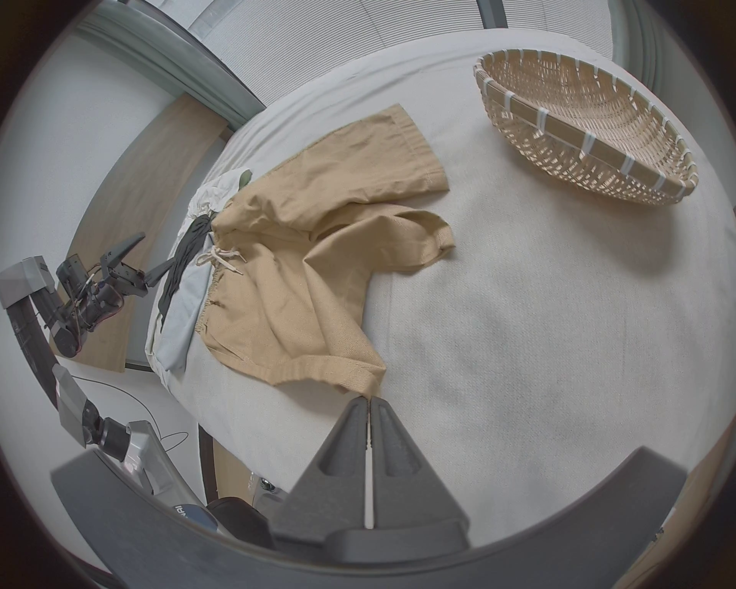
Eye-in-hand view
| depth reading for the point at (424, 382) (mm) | 147 |
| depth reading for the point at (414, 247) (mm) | 172 |
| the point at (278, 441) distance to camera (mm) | 187 |
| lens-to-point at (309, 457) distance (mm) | 167 |
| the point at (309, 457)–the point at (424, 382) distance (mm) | 147 |
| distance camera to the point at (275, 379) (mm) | 194 |
